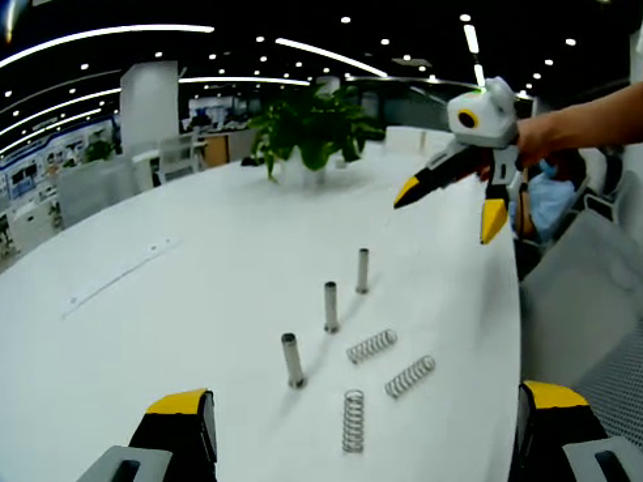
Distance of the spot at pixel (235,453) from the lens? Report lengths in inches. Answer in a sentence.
Looking through the camera, the spot at pixel (235,453) is about 6.4 inches away.

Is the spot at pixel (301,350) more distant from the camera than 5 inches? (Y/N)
Y

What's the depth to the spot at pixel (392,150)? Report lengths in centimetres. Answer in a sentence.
From the viewpoint of this photo, the spot at pixel (392,150) is 155.3 centimetres away.

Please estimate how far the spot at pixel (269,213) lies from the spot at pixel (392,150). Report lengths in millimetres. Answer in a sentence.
Measured point to point, the spot at pixel (269,213) and the spot at pixel (392,150) are 1178 millimetres apart.

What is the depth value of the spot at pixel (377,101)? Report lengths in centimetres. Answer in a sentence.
The distance from the camera to the spot at pixel (377,101) is 551.2 centimetres.

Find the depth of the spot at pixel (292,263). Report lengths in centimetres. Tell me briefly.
The depth of the spot at pixel (292,263) is 42.1 centimetres.

